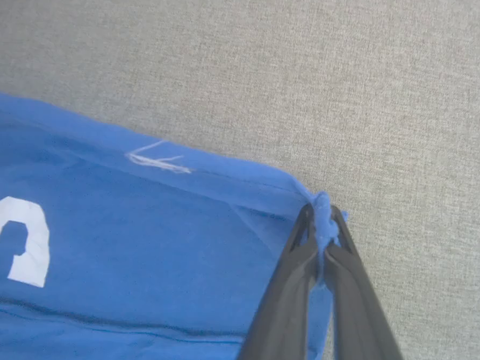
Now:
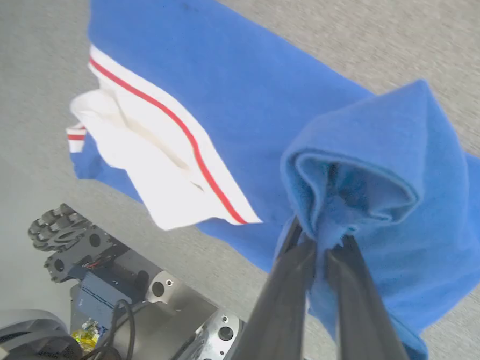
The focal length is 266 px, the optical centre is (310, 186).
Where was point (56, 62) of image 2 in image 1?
out of view
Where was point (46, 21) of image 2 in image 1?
out of view
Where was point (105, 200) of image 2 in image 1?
out of view
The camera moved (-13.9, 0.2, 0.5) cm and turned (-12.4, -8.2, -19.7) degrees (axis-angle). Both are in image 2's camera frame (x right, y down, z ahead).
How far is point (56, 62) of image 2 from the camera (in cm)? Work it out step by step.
Match in image 1: out of view, so can't triangulate
Estimated depth: about 21.1 cm
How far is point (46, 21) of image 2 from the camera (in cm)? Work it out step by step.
Match in image 1: out of view, so can't triangulate
Estimated depth: about 20.8 cm
